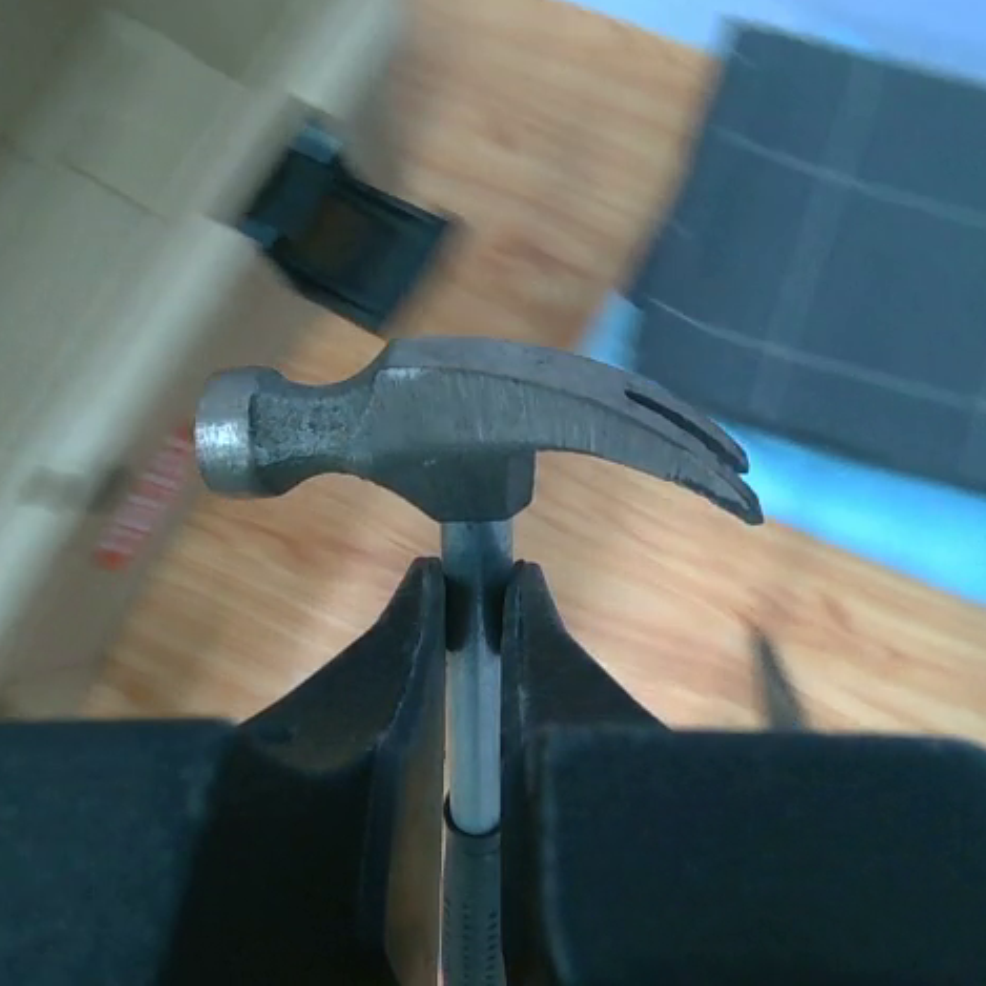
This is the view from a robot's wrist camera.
The red label at (141, 511) or the black latch at (347, 240), which one's closer? Answer: the black latch
Does the black latch at (347, 240) stretch wider than 40 mm? Answer: yes
